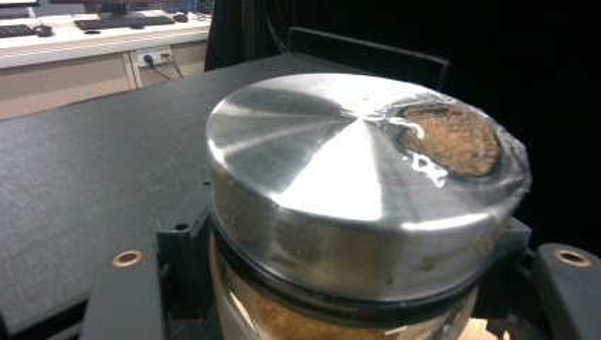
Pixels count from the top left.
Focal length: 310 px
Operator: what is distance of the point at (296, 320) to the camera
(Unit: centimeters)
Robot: about 6 centimeters
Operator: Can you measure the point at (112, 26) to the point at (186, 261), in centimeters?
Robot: about 180 centimeters
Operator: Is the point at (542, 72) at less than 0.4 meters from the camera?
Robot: nope
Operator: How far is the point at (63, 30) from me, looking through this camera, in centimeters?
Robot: about 135 centimeters
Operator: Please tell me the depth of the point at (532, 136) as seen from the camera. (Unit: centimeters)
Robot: about 91 centimeters
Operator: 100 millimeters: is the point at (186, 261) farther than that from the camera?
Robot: nope
